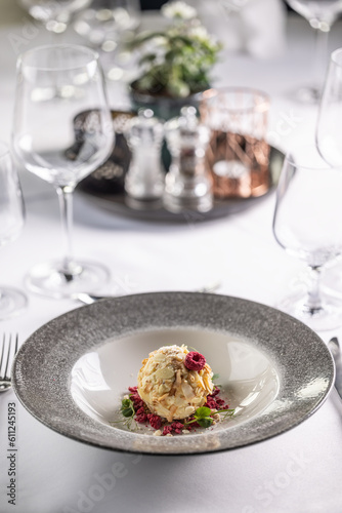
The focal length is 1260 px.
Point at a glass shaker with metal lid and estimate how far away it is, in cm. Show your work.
Location: (187, 164)
Endpoints: (185, 107), (188, 209)
Size in the image = √((188 − 185)² + (209 − 107)²) = 102 px
Physical size ≈ 12.0 cm
Depth = focal length × physical size ÷ size in the image = 1260 × 12.0 ÷ 102 = 148.2 cm
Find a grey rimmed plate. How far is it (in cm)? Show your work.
Location: (145, 323)
Endpoints: (13, 369), (333, 366)
Size in the image = √((333 − 13)² + (369 − 366)²) = 320 px
Physical size ≈ 28.4 cm
Depth = focal length × physical size ÷ size in the image = 1260 × 28.4 ÷ 320 = 111.8 cm
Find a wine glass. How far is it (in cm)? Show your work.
Location: (59, 145)
Endpoints: (57, 46), (68, 294)
Size in the image = √((68 − 57)² + (294 − 46)²) = 248 px
Physical size ≈ 25.7 cm
Depth = focal length × physical size ÷ size in the image = 1260 × 25.7 ÷ 248 = 130.6 cm
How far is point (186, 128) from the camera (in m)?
1.467
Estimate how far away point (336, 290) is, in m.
1.301
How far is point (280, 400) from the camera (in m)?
1.060
